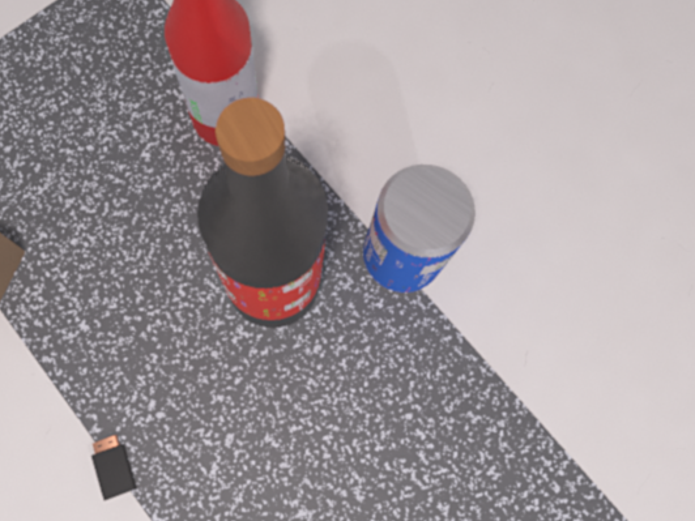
What is the true 3D distance from the plug @ (113, 468) to the bottle @ (205, 29)?
=> 330mm
the depth at the plug @ (113, 468)?
=> 555mm
Can you tell how far the bottle @ (205, 29) is from the camera?
=> 476mm
